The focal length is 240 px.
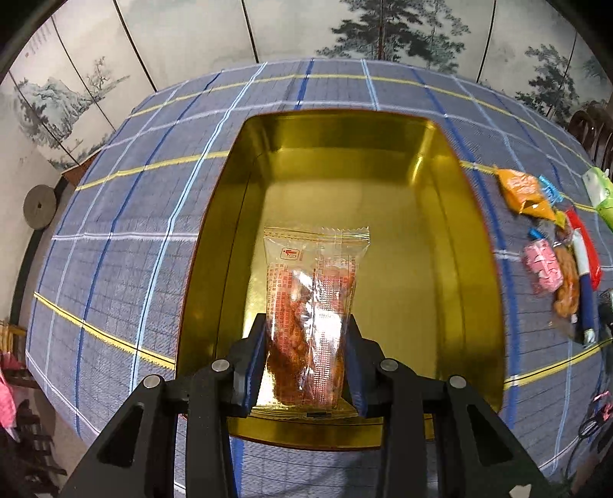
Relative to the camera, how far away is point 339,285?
0.360 ft

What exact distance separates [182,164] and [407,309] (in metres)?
0.280

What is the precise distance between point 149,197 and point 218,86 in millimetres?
288

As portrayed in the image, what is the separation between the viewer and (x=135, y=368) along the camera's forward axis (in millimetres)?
147

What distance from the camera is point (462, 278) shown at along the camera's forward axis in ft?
0.479

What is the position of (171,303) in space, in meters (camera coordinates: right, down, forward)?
(-0.110, 0.035, 0.169)

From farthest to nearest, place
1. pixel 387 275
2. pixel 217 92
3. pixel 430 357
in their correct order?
1. pixel 217 92
2. pixel 387 275
3. pixel 430 357

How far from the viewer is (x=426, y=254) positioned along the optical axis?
0.543 feet

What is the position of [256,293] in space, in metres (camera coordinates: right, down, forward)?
(-0.035, 0.024, 0.167)

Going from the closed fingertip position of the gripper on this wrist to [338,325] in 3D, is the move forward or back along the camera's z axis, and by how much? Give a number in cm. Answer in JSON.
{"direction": "back", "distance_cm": 2.5}

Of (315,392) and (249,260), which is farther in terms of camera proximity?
(249,260)

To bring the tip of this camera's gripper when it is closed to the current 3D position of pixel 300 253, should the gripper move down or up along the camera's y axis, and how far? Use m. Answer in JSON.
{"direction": "up", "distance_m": 0.038}

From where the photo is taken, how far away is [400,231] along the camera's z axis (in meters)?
0.176

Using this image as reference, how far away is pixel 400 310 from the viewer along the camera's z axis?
152 mm

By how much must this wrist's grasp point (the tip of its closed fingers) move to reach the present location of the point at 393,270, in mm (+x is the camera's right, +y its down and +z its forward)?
(64, -27, 33)

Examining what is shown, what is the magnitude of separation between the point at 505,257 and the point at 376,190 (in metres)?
0.137

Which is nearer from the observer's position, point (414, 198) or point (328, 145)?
point (414, 198)

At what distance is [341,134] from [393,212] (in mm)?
90

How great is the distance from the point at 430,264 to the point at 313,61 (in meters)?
0.458

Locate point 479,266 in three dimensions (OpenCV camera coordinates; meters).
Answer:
(0.111, 0.004, 0.121)

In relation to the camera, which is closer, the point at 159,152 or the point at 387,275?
the point at 387,275

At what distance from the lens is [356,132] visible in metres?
0.194

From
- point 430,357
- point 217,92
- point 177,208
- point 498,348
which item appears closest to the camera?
point 498,348

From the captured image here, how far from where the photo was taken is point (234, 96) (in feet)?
1.007

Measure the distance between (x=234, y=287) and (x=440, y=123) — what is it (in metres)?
0.313

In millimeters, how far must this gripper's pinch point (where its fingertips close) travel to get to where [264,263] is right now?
63

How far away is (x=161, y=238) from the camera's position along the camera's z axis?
0.645 feet
